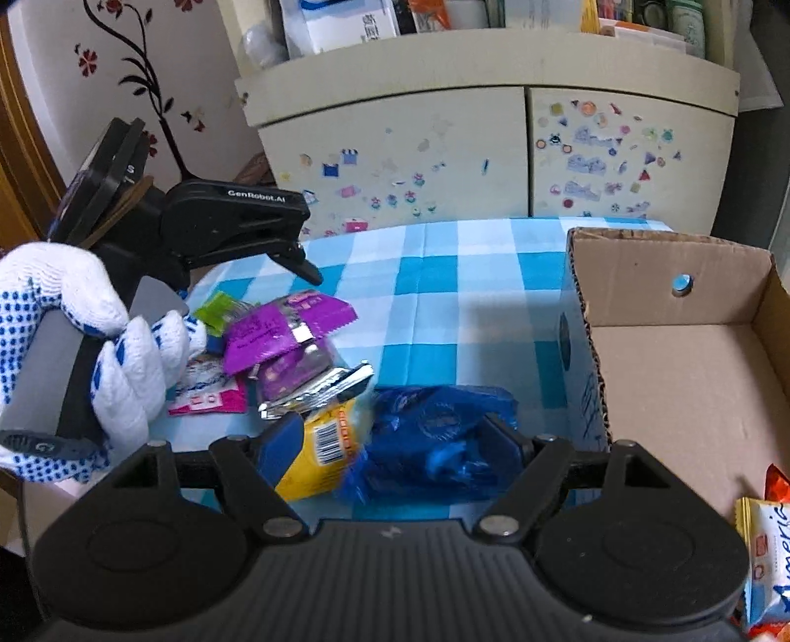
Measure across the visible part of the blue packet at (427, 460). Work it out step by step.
Actual size ≈ 5.6 cm
Endpoints: (427, 386), (427, 501)
Size in the image = 501 - 386 = 115 px
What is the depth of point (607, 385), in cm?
19.5
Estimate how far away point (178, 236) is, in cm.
15.9
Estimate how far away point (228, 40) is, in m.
0.566
